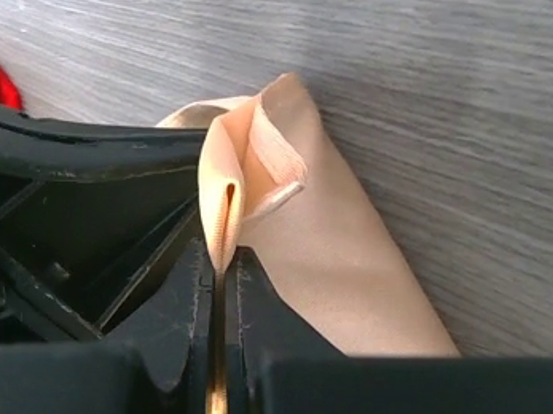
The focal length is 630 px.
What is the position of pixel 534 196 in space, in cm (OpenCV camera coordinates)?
(6.0, -0.3, 15.1)

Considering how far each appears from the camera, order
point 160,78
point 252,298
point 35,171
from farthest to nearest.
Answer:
point 160,78
point 35,171
point 252,298

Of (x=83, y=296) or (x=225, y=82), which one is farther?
(x=225, y=82)

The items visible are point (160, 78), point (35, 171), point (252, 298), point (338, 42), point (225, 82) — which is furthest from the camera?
point (160, 78)

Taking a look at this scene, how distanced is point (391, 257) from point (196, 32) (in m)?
0.12

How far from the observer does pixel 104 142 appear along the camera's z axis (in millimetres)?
164

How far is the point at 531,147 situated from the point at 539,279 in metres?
0.03

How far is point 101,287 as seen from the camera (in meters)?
0.16

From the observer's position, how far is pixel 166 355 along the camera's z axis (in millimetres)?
80

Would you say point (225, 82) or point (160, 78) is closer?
point (225, 82)

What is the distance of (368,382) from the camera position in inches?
1.34

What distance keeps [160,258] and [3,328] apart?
45mm

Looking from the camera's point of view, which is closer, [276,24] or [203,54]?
[276,24]

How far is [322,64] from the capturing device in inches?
7.57

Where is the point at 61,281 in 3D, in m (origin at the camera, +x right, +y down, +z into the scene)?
(-0.055, 0.019, 0.157)

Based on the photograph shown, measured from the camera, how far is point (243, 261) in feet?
0.42

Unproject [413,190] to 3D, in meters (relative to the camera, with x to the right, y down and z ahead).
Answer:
(0.038, -0.005, 0.178)

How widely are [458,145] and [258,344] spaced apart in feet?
0.32

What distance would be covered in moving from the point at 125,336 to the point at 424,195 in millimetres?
110

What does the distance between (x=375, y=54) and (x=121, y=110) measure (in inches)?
6.45

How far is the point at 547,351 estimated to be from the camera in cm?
15.8

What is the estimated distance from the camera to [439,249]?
17.6 centimetres

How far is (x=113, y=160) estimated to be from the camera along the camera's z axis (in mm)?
153
